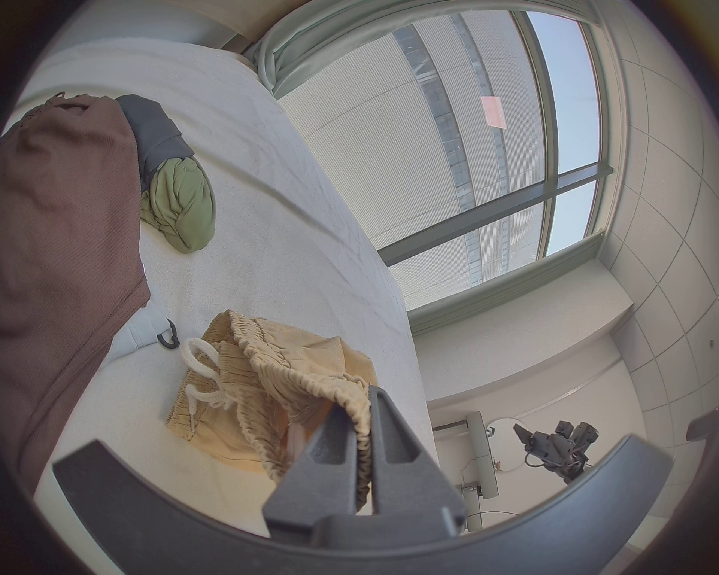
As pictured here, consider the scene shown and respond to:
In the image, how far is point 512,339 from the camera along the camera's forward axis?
1.646m

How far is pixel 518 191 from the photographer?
1205mm

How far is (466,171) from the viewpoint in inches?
43.80

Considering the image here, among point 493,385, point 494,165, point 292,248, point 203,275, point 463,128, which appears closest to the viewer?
point 203,275

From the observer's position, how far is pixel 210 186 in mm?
221

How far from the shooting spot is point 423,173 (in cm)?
112.6

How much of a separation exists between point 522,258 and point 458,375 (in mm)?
1386

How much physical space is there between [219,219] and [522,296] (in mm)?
2610

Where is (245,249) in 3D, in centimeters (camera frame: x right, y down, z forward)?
(-18.7, -6.4, 29.2)

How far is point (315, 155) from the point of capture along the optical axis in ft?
3.285

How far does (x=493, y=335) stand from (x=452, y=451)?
150.2 cm

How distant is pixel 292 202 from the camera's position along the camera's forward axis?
1.592ft

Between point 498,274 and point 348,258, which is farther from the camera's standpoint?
point 498,274

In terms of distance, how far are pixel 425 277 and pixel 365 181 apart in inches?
39.49

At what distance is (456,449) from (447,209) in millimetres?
2625

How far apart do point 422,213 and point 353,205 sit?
511 millimetres

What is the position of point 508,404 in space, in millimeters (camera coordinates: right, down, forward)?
(1794, 1393, 1722)

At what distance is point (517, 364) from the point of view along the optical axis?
1505 mm

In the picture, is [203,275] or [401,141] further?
[401,141]

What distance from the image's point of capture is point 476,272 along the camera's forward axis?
1725 mm

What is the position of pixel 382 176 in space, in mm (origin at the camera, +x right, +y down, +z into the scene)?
(154, -712, 1132)

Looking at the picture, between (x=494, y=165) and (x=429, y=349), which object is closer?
(x=494, y=165)

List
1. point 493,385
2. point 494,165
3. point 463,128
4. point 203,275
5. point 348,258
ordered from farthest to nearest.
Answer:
point 493,385 → point 494,165 → point 463,128 → point 348,258 → point 203,275
